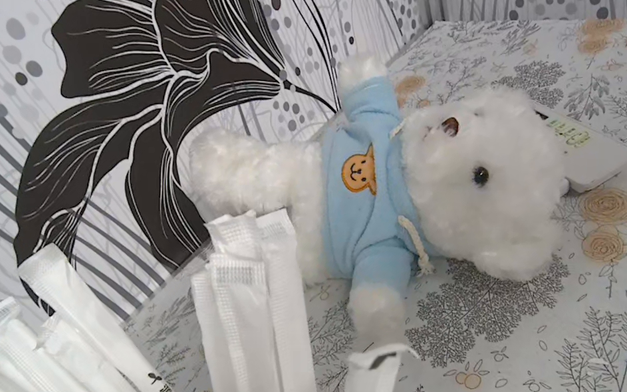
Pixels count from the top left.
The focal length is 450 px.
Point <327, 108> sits 66cm from the camera.
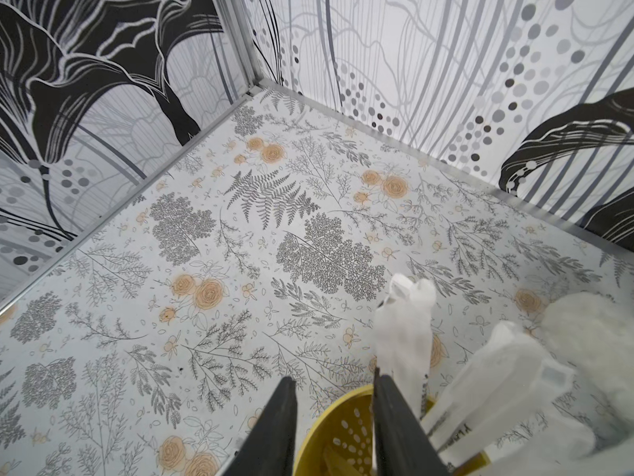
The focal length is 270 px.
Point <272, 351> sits 32cm from the camera.
